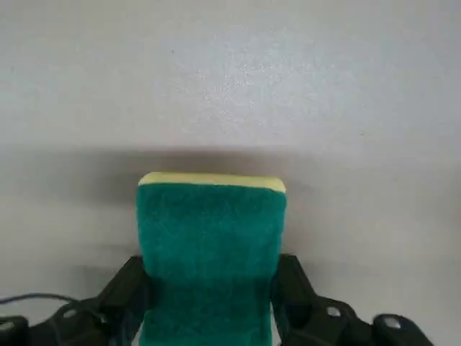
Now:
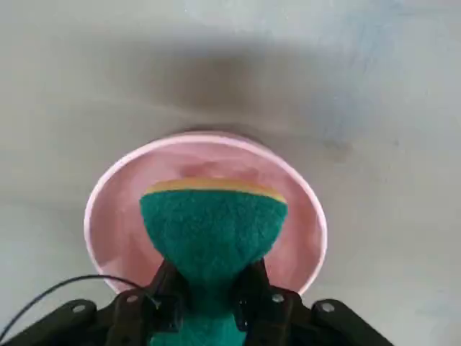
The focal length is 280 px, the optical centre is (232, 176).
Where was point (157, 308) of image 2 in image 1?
on the gripper
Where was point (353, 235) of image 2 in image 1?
out of view
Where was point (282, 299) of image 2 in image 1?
on the gripper
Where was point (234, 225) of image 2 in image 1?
moved
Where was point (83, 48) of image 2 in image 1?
out of view
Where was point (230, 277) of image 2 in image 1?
moved
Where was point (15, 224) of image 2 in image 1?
[409, 306]
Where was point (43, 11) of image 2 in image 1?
out of view
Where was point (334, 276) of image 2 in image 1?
out of view
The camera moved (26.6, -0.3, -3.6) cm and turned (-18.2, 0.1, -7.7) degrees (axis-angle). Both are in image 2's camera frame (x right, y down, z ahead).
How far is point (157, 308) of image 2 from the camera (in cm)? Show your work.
Match in image 1: it moves with the camera, so can't triangulate
Depth by eye ≈ 10.5 cm
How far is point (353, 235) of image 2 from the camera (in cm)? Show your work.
Match in image 1: out of view, so can't triangulate
Depth by eye ≈ 21.8 cm
